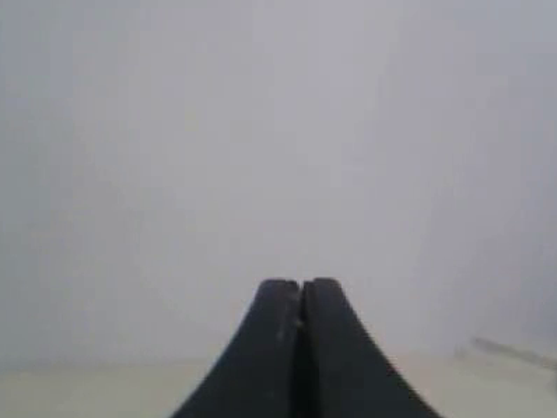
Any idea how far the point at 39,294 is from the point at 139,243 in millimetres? 107 mm
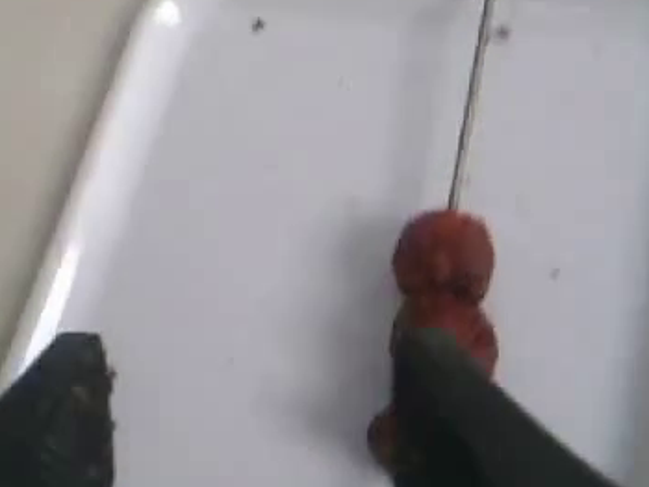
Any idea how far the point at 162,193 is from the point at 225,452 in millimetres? 85 mm
